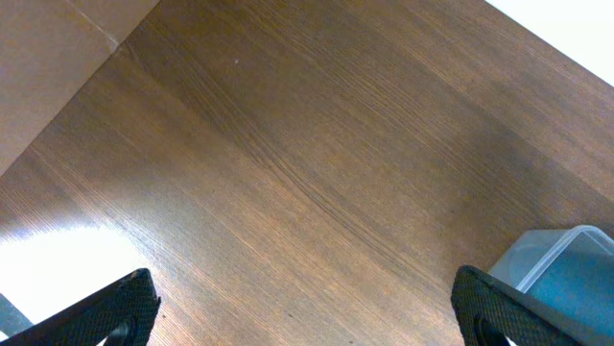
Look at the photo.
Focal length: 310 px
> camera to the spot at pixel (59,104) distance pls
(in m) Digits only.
0.473
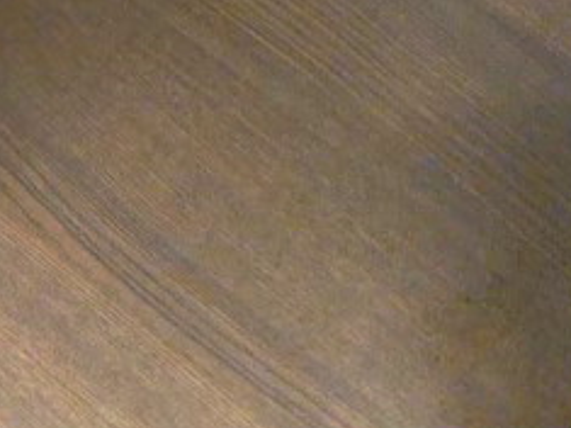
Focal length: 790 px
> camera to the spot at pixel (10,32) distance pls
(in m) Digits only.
0.448
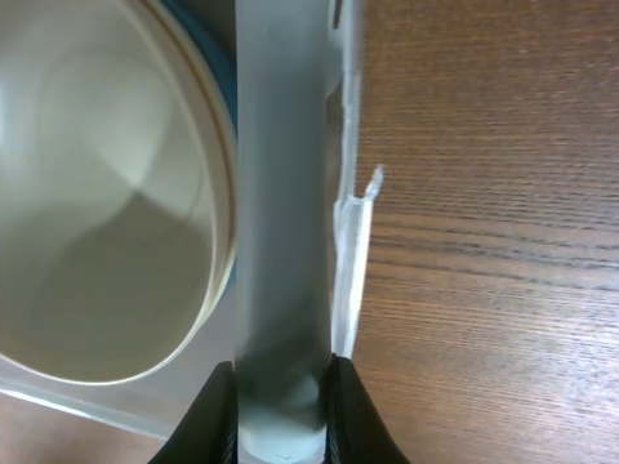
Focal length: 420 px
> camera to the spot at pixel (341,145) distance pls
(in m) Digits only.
0.200
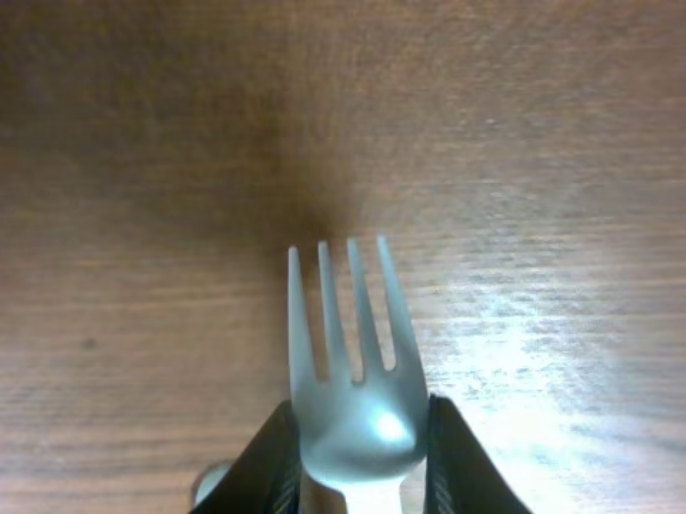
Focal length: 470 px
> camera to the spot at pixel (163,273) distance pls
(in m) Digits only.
0.124
